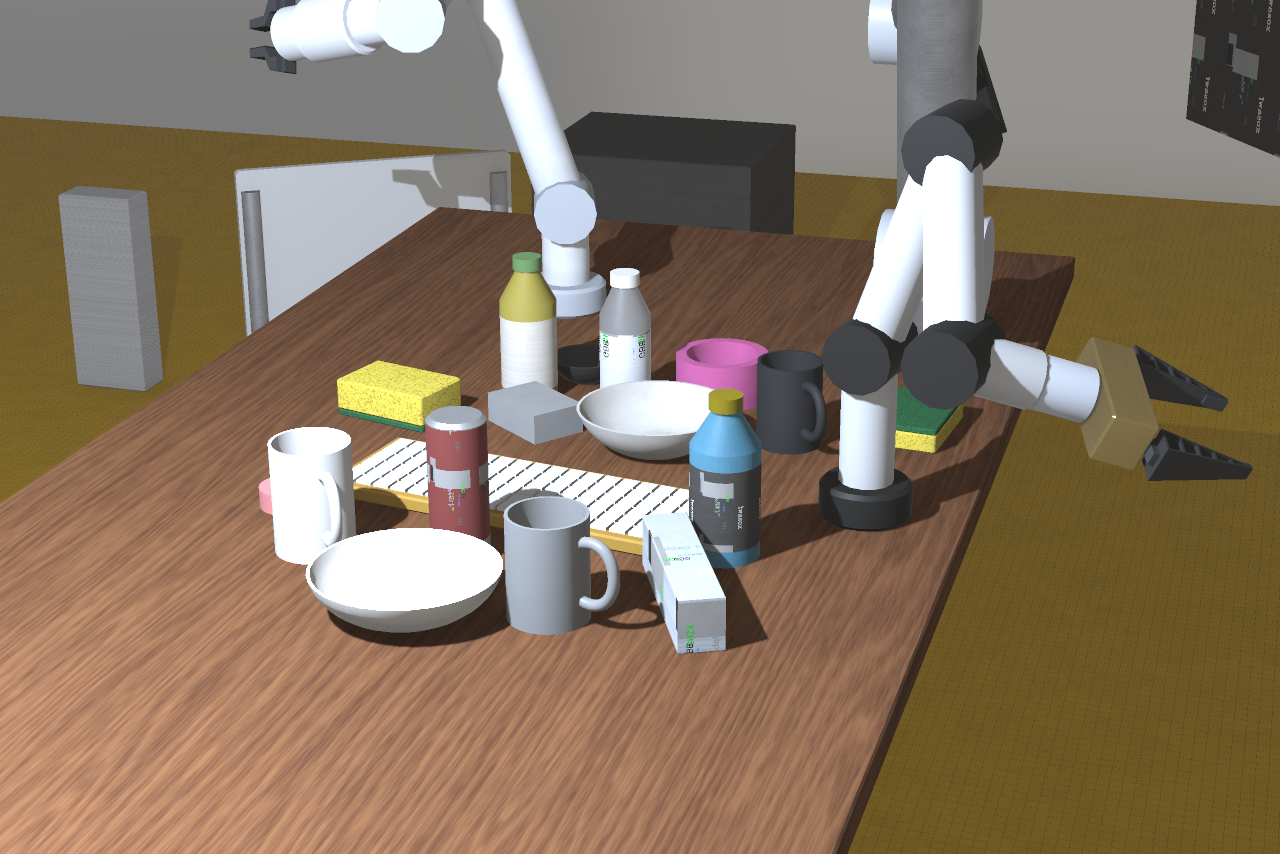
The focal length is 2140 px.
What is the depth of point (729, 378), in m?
2.214
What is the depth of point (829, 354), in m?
1.899
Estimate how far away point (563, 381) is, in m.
2.316
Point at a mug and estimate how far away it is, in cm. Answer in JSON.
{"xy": [790, 402], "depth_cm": 209.5}
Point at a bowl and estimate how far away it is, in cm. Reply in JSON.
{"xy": [404, 578], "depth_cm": 183.2}
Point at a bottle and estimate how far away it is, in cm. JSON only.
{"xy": [624, 331], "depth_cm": 218.4}
